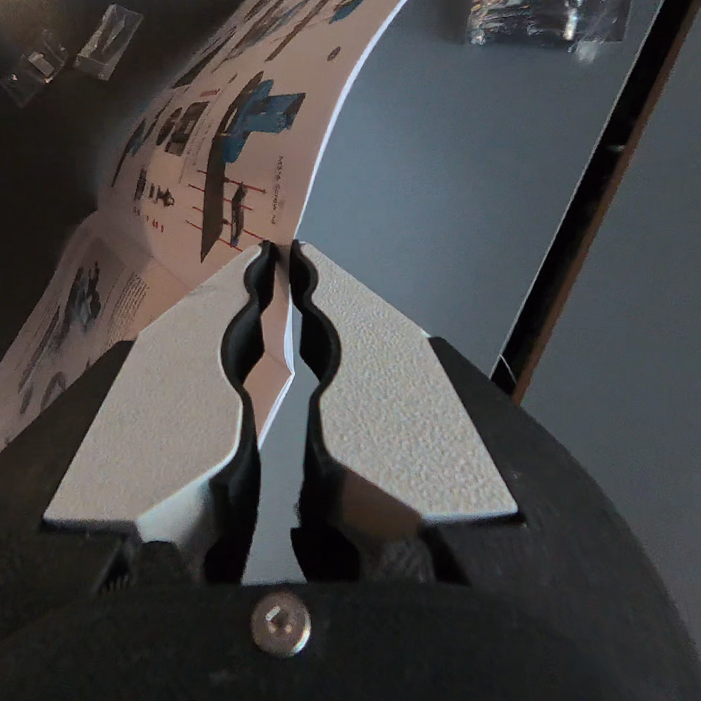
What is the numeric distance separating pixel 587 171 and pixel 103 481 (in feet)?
1.097

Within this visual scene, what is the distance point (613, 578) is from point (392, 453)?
0.029 meters

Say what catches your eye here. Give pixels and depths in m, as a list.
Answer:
- table (462, 147): 0.313 m

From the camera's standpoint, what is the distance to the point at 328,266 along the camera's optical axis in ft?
0.387

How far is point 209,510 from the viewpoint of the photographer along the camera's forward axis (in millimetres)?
71

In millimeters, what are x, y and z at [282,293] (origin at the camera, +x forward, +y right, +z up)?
(150, -24, 20)

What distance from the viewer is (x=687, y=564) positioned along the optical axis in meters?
0.302

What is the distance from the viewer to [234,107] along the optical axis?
0.180 m

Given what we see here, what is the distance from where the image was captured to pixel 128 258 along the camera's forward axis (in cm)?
25.5

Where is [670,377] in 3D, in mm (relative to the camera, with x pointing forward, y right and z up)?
(305, 174, -10)

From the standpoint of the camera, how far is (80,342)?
293 millimetres

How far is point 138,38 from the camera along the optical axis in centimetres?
34.4

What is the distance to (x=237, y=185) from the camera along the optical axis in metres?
0.170
